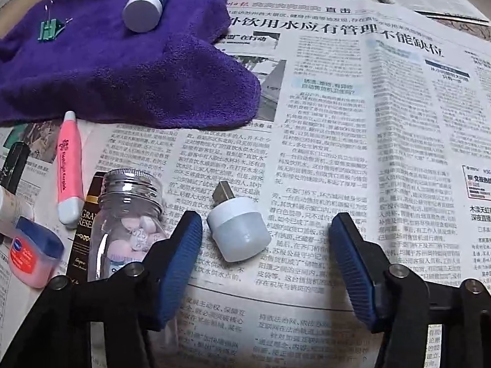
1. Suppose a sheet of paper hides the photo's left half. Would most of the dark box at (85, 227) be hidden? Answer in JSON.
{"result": "yes"}
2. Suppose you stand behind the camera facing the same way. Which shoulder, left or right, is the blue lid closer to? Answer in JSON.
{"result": "left"}
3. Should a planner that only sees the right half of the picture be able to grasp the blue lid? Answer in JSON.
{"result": "no"}
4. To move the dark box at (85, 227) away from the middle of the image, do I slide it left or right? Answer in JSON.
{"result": "left"}
